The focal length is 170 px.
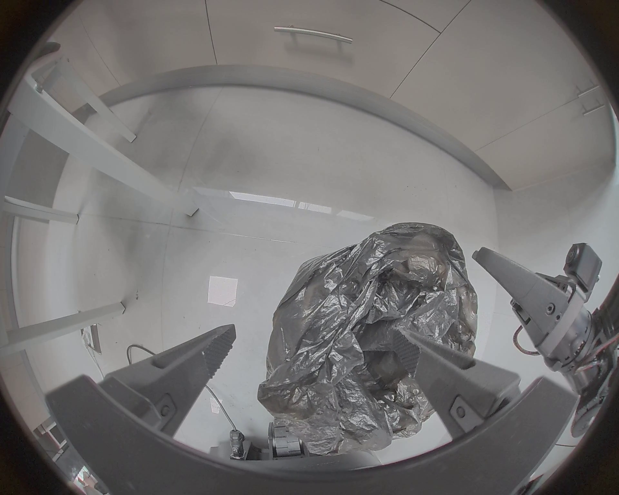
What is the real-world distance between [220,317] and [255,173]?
0.336m

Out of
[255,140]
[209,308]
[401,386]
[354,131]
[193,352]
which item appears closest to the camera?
[193,352]

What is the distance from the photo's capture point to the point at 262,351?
13.15 inches

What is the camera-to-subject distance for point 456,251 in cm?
14.5

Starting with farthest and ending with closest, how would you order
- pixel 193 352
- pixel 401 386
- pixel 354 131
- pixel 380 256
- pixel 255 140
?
pixel 354 131
pixel 255 140
pixel 401 386
pixel 380 256
pixel 193 352

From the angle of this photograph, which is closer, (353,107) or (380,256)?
(380,256)

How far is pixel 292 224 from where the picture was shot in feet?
1.198

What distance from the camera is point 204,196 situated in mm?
333

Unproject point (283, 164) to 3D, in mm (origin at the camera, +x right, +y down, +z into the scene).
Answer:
(-63, -197, 370)

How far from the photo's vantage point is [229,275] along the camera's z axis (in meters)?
0.333

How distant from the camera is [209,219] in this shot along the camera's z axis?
0.332 meters

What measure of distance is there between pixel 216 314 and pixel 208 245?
153 mm

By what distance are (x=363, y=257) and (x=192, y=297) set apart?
0.377 m

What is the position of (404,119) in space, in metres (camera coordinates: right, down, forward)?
(0.312, -0.423, 0.419)

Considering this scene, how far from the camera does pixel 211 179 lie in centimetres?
33.8

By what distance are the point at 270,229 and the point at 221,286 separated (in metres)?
0.164

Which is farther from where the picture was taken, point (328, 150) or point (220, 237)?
point (328, 150)

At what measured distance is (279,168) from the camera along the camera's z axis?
368mm

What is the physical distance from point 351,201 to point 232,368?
0.495 meters

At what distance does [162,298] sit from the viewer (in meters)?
0.297

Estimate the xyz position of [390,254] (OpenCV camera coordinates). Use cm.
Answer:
(5.4, 0.5, 10.5)

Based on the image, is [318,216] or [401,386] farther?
[318,216]

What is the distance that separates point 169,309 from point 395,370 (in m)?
0.464
